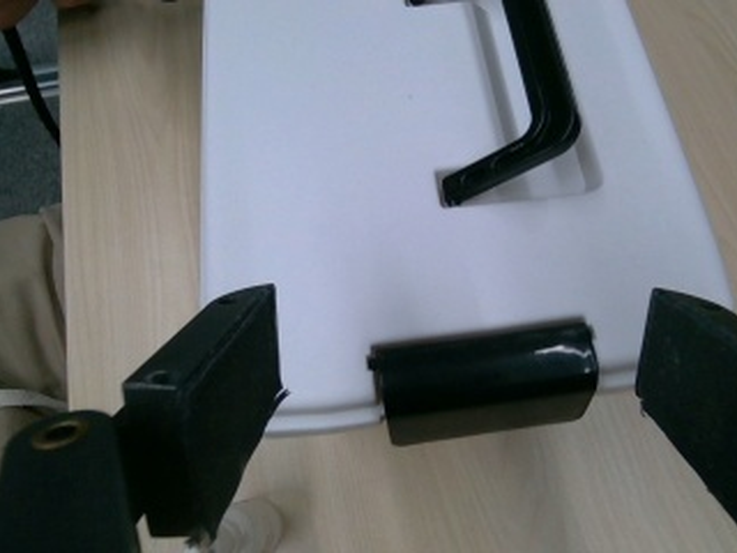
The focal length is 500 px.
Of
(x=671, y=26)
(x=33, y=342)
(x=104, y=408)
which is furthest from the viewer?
(x=33, y=342)

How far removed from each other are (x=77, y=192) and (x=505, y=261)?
1.037 ft

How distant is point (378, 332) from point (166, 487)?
0.299 feet

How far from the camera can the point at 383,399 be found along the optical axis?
147mm

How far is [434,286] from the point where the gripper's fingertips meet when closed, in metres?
0.05

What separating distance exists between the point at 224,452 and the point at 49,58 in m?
1.48

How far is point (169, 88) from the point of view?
38.2cm

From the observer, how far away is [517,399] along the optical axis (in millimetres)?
145

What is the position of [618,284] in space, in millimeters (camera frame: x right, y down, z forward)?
(80, 3, 154)

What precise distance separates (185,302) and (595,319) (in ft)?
0.83

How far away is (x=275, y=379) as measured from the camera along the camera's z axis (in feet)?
0.31

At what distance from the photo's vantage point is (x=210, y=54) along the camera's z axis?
0.20 metres

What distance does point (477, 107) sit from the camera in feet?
0.59

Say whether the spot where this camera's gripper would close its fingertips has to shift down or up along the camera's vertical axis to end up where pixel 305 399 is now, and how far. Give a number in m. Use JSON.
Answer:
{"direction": "down", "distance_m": 0.031}

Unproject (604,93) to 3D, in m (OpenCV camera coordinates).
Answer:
(0.088, -0.068, 0.179)

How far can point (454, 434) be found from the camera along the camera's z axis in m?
0.16

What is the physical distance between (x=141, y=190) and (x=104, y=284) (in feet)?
0.23

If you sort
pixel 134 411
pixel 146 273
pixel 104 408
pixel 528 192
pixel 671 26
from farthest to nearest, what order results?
pixel 671 26
pixel 146 273
pixel 104 408
pixel 528 192
pixel 134 411

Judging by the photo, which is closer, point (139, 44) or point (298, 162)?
point (298, 162)

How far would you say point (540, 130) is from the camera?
0.15m

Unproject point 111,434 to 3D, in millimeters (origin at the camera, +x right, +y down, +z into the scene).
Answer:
(-31, 19, 63)

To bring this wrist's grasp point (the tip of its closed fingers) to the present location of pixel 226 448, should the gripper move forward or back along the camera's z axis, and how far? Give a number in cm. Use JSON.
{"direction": "back", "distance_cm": 3.3}

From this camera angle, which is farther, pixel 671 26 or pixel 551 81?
pixel 671 26

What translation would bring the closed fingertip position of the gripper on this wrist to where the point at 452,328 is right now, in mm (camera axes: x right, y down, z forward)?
(8, 10, 42)

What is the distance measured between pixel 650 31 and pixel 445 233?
0.33 metres

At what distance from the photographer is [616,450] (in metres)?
0.27
